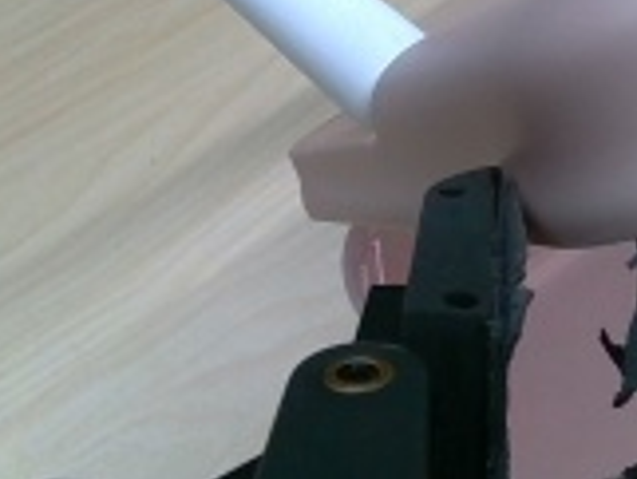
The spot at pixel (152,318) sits 36.1 cm from the camera.
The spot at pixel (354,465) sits 6.3 cm from the camera.
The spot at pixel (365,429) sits 6.6 cm from the camera.
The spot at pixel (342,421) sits 6.7 cm from the camera.
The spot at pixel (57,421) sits 34.6 cm from the camera.
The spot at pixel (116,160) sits 39.8 cm from the camera.
